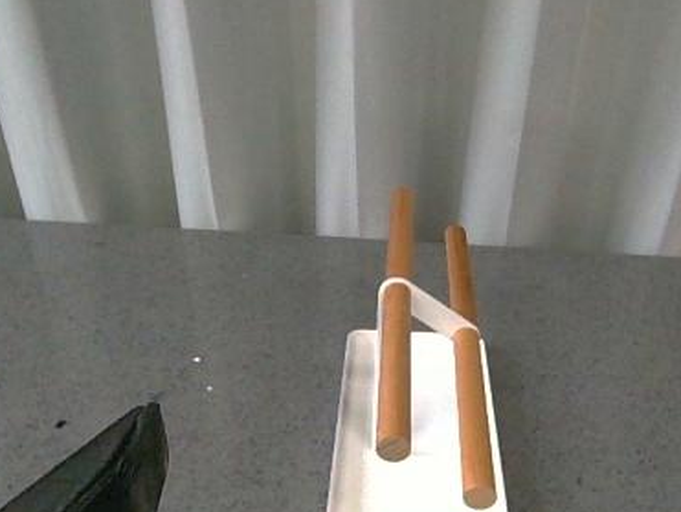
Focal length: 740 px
**At what distance from the camera does point (373, 467) appear?
Options: 46.2 centimeters | 24.2 centimeters**
46.2 centimeters

**Estimate how far from the lens point (204, 226) is.
Options: 358.4 centimeters | 164.2 centimeters | 75.2 centimeters | 34.4 centimeters**
75.2 centimeters

**Point (66, 43) is how far from the camera?
Options: 67.6 centimeters | 104.1 centimeters | 43.9 centimeters**
67.6 centimeters

**Between point (276, 356) and point (66, 43), how far is it?
Options: 34.9 centimeters | 17.3 centimeters**
34.9 centimeters

**As seen in the photo, which lies farther from the camera: point (340, 457) or point (276, 356)?
Options: point (276, 356) | point (340, 457)**
point (276, 356)

**Depth to point (331, 180), please.
Options: 71.5 centimeters | 131.1 centimeters**
71.5 centimeters

**What's the distance to point (197, 61) from the camera position?
Options: 32.3 centimeters | 64.2 centimeters**
64.2 centimeters

